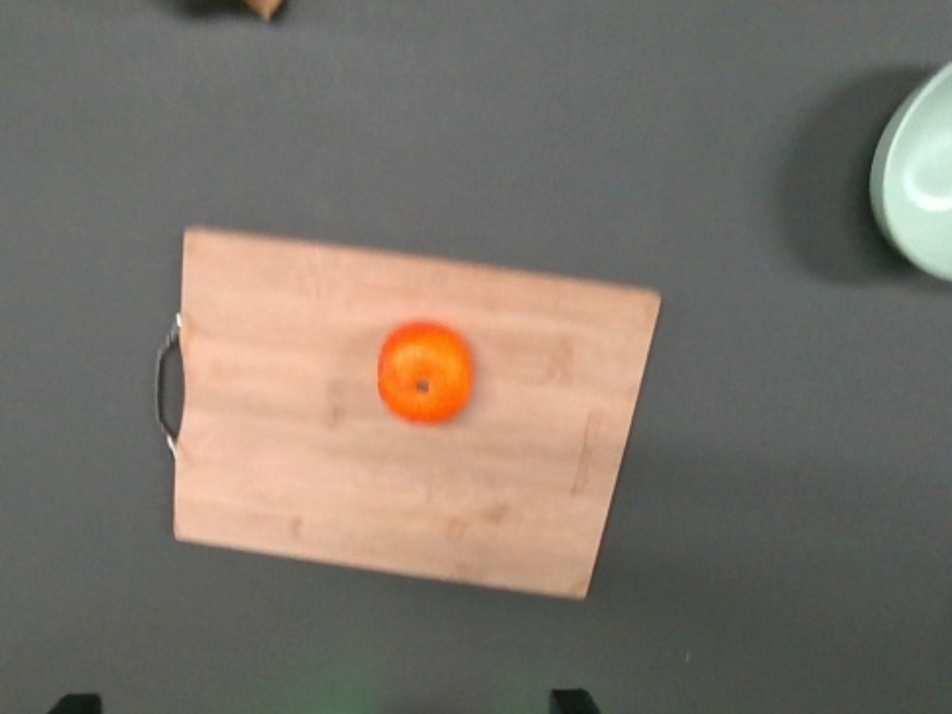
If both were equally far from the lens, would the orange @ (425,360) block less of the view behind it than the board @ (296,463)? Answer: yes
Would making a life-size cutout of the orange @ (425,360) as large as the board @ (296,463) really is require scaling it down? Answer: no
